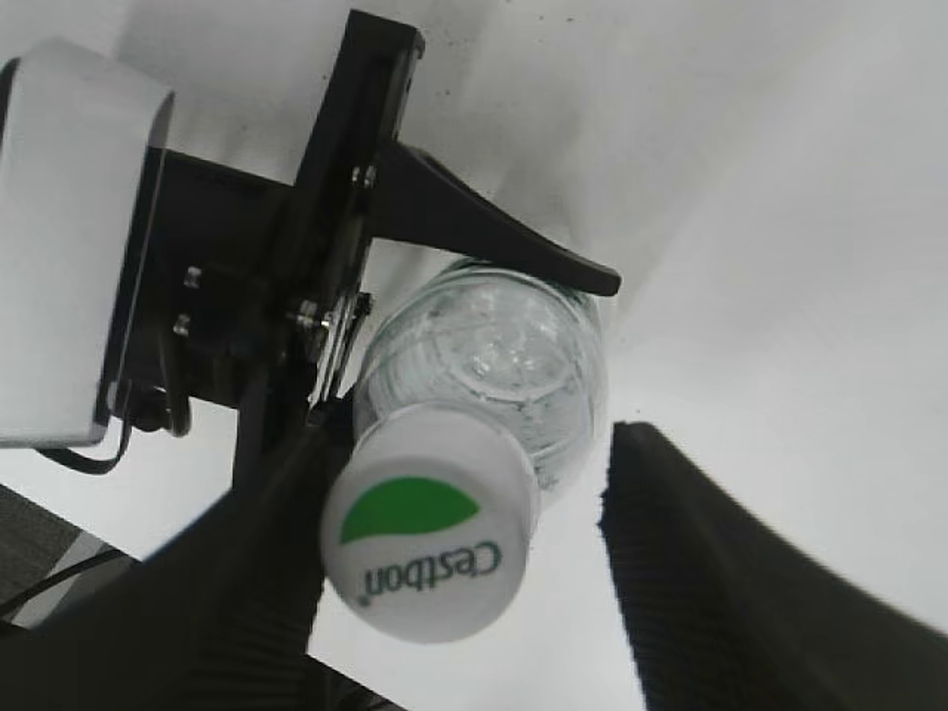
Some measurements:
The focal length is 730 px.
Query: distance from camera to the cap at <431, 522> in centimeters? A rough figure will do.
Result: 11 centimeters
